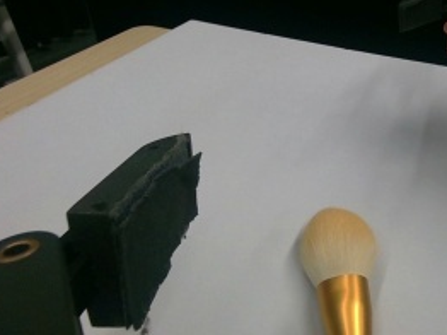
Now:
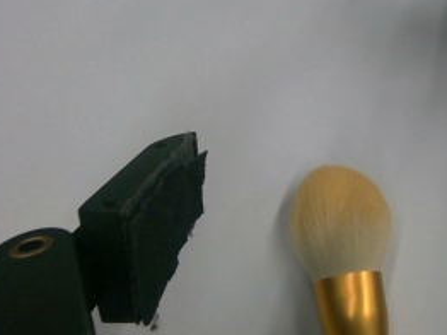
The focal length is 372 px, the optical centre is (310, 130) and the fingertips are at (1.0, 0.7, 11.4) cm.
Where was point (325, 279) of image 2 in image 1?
[324, 281]
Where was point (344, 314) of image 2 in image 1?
[338, 307]
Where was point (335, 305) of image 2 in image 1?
[332, 298]
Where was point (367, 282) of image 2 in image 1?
[358, 283]
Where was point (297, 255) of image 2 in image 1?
[305, 269]
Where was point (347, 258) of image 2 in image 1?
[341, 264]
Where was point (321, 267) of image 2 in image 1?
[322, 272]
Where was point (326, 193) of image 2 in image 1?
[327, 221]
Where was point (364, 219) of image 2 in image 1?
[354, 236]
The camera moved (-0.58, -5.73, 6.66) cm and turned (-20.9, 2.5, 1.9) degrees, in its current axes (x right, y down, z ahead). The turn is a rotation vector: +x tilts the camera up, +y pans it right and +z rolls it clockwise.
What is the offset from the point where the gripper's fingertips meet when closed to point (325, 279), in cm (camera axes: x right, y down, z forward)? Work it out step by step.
In image 1: (324, 281)
Lens distortion: small
Corrected for the turn = (324, 281) rotated by (20.9, -2.5, -1.9) degrees = (310, 137)
Parallax in y = 137 − 279 = -142 px
Pixels from centre = 137 − 130 = 7 px
Depth = (focal length × move down − pixels from centre × move ahead) ÷ parallax = (372 × (-5.73) − 7 × 6.66) ÷ (-142) = (-2131.56 − 46.62) ÷ (-142) = -2178.18 ÷ (-142) = 15.3 cm
Right of the camera = (x − centre x) × depth ÷ focal length = (325 − 310) × 15.3 ÷ 372 = 0.6 cm
Down from the camera = (y − centre y) × depth ÷ focal length = (279 − 130) × 15.3 ÷ 372 = 6.1 cm
From the fingertips = (right, down, depth) − fingertips = (0.6, 6.1, 15.3) − (1.0, 0.7, 11.4) = (-0.4, 5.4, 3.9) cm
Would closing now pinch that exact spot? no
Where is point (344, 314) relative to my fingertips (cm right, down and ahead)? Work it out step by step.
In image 1: (338, 307)
Lens distortion: small
Corrected for the turn = (338, 307) rotated by (20.9, -2.5, -1.9) degrees = (323, 159)
Parallax in y = 159 − 314 = -155 px
Pixels from centre = 159 − 130 = 29 px
Depth = (focal length × move down − pixels from centre × move ahead) ÷ parallax = (372 × (-5.73) − 29 × 6.66) ÷ (-155) = (-2131.56 − 193.14) ÷ (-155) = -2324.7 ÷ (-155) = 15.0 cm
Right of the camera = (x − centre x) × depth ÷ focal length = (344 − 310) × 15.0 ÷ 372 = 1.4 cm
Down from the camera = (y − centre y) × depth ÷ focal length = (314 − 130) × 15.0 ÷ 372 = 7.4 cm
From the fingertips = (right, down, depth) − fingertips = (1.4, 7.4, 15.0) − (1.0, 0.7, 11.4) = (0.4, 6.7, 3.6) cm
Would closing now pinch that exact spot? no
